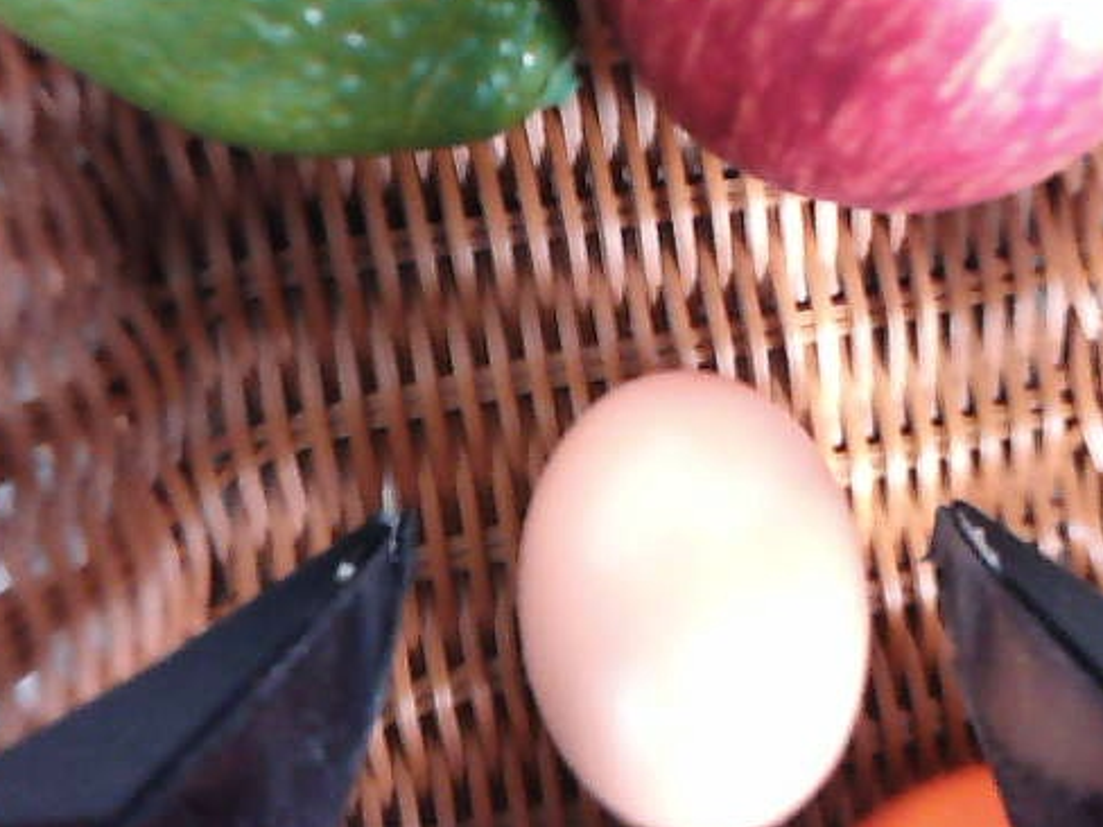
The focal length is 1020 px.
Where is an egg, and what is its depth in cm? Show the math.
Pixel: (692, 563)
Opposite edges: (518, 602), (866, 602)
Size in pixels = 866 − 518 = 348 px
Actual size ≈ 4.2 cm
Depth = focal length × actual size ÷ size in pixels = 1020 × 4.2 ÷ 348 = 12.3 cm
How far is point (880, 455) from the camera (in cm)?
15.7
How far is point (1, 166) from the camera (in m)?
0.121
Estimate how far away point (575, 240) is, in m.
0.145
